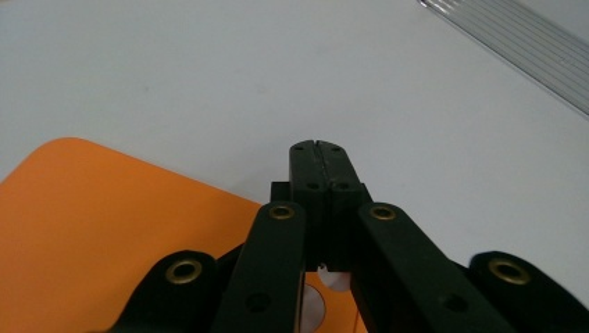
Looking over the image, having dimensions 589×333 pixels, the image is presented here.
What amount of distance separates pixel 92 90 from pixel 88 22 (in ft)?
0.195

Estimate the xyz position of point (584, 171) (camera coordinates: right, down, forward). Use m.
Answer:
(0.178, 0.003, 0.184)

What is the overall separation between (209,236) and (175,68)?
0.365 ft

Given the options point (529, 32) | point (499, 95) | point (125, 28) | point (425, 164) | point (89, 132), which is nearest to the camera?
point (89, 132)

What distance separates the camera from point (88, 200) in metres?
0.118

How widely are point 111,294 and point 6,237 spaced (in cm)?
4.5

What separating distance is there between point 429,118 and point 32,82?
22.5cm

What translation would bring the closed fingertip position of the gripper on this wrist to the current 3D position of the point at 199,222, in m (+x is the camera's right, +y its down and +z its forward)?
(-0.048, 0.021, 0.009)

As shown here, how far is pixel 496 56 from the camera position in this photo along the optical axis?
0.235m

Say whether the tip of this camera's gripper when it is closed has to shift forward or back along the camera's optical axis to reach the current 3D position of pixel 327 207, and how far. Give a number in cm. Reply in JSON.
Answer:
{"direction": "back", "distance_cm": 3.3}

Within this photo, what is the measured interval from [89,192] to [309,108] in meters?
0.116

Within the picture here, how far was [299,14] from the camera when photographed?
0.225 metres

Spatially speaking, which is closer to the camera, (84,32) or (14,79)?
(14,79)

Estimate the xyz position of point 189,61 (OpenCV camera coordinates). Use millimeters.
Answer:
(-64, -64, 183)

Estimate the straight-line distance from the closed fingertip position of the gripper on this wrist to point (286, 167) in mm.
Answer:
45

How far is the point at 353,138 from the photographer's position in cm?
17.1

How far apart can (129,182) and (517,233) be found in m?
0.187

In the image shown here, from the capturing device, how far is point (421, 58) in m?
0.219

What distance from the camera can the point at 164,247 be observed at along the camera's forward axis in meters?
0.114

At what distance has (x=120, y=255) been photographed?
0.110 m

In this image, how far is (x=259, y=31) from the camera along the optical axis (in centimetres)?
20.8

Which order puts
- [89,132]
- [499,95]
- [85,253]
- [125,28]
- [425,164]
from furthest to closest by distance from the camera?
[499,95], [125,28], [425,164], [89,132], [85,253]

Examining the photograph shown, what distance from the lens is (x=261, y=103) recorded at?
0.175m

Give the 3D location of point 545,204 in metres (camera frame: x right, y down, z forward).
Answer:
(0.139, 0.021, 0.166)

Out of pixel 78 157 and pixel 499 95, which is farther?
pixel 499 95

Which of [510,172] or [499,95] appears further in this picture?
[499,95]

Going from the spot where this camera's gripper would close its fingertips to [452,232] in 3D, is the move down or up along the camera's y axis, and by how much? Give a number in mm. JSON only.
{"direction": "down", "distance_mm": 31}
